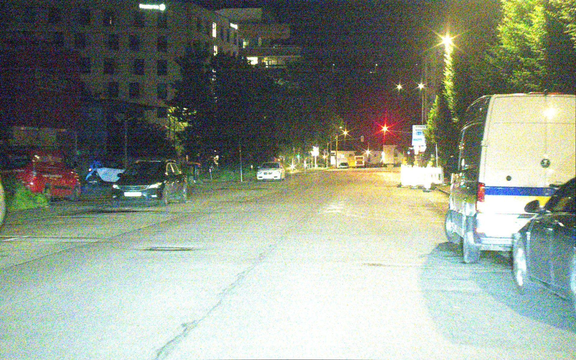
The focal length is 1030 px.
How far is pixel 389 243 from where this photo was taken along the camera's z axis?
62.5 feet

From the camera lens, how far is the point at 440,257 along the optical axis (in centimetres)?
1674

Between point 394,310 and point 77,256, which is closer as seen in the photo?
point 394,310

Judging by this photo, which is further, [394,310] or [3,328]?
[394,310]

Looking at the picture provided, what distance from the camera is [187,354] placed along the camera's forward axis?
26.5ft

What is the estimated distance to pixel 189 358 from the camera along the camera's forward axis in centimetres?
793

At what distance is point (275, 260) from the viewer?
15.7 metres

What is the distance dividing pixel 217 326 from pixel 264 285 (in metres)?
3.16

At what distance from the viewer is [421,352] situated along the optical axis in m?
8.34

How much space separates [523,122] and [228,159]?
2440 inches

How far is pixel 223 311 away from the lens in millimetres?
10396

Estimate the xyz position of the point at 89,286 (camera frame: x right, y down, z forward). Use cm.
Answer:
(-235, 131, 1229)

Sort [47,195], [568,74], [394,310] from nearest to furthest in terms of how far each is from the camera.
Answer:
[394,310] → [568,74] → [47,195]

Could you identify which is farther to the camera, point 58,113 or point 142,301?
point 58,113

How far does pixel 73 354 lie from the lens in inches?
318

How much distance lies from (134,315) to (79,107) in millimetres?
45854

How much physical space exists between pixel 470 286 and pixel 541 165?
95.7 inches

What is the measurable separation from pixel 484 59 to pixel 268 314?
1317 inches

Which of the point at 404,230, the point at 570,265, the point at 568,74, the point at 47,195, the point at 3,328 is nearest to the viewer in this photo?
the point at 3,328

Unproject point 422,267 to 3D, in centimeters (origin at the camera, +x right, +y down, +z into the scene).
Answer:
(200, 133, 1509)

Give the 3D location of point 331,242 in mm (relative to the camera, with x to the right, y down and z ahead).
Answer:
(862, 1229, 19307)

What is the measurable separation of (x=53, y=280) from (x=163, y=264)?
7.60 ft

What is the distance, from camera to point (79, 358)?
7.83 metres
